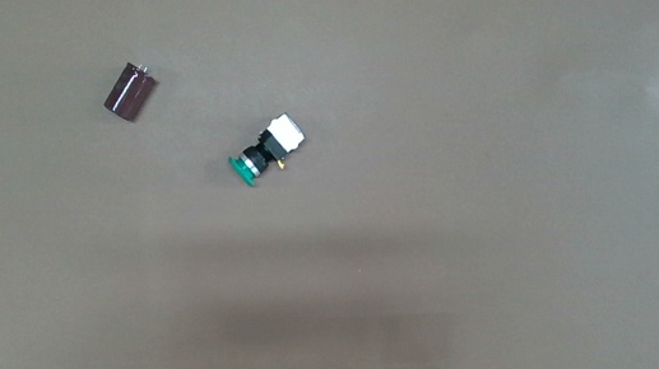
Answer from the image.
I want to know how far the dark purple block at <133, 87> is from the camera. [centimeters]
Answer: about 49 centimeters
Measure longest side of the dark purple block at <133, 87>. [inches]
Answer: about 2 inches
